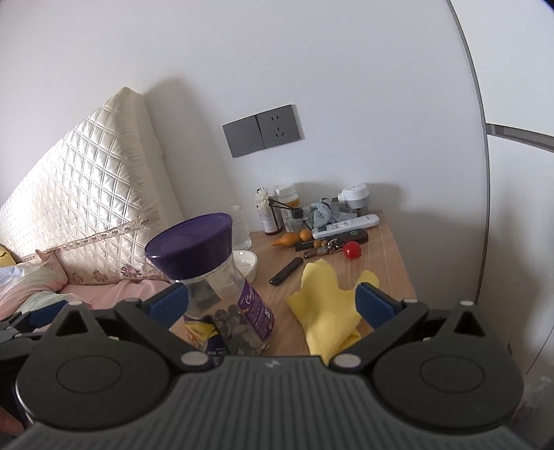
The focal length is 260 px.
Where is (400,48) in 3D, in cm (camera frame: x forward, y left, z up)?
(39.7, -25.2, 37.7)

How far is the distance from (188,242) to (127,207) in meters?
0.427

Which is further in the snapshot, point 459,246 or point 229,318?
point 459,246

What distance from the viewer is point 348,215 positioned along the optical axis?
539 mm

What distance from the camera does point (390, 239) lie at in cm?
45.3

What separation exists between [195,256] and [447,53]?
601 mm

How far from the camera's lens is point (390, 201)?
558 mm

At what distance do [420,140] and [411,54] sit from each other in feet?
0.635

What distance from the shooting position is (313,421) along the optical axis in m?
0.040

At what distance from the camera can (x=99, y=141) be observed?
51.4 cm

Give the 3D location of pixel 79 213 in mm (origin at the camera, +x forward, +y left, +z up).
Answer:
(590, 579, 47)

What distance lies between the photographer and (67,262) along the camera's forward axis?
675 mm

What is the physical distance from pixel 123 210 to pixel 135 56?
0.436 meters

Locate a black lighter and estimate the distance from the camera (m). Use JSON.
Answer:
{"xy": [286, 272], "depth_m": 0.444}

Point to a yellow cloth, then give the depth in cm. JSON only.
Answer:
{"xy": [329, 305], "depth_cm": 28.4}

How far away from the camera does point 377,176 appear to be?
1.774ft

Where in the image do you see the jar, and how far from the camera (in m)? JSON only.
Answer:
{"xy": [239, 312], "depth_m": 0.261}

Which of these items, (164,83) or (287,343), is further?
(164,83)

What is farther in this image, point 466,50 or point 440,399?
point 466,50

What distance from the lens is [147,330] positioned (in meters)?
0.066
